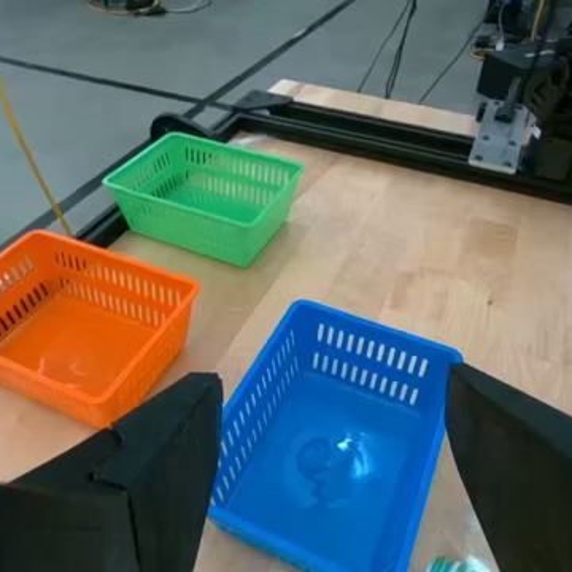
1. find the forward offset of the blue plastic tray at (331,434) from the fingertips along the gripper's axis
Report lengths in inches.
About 7.2 in.
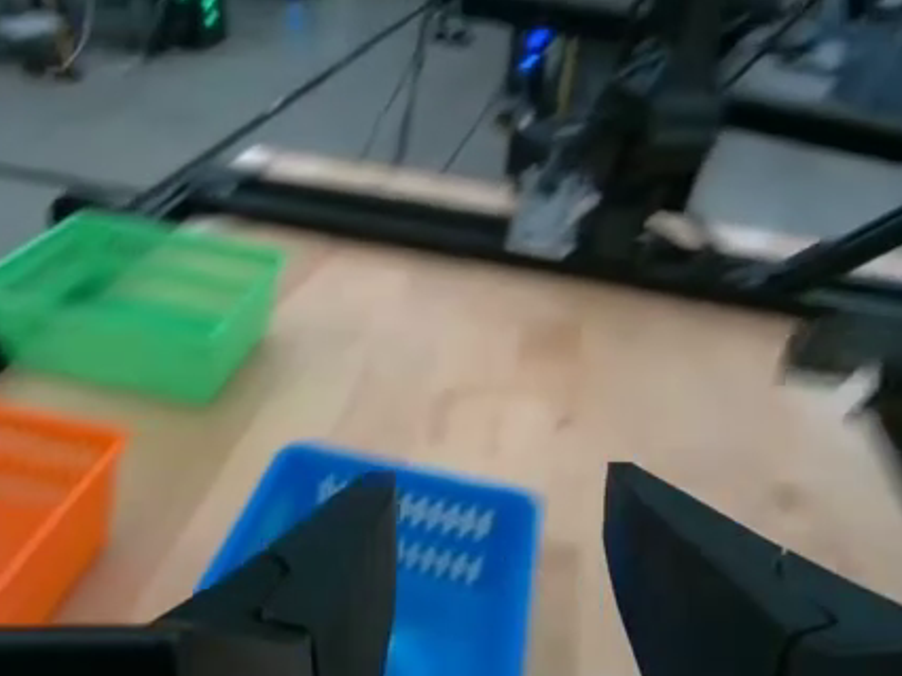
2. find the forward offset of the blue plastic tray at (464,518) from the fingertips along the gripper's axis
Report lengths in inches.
About 6.2 in.
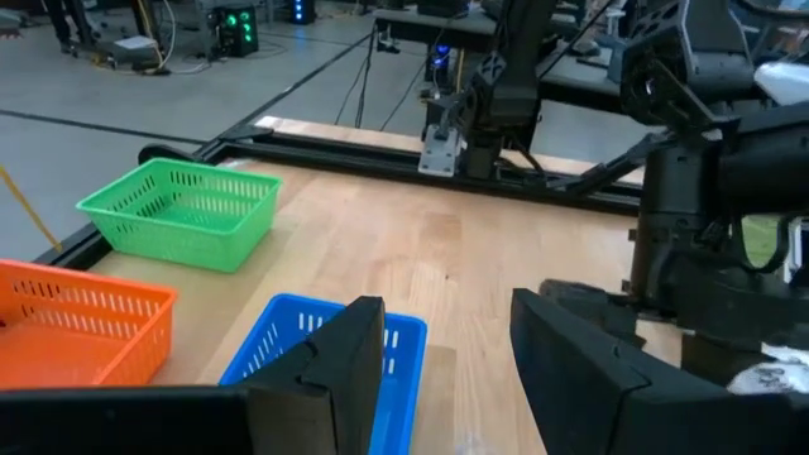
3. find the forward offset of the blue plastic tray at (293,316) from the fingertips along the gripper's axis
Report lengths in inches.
About 6.3 in.
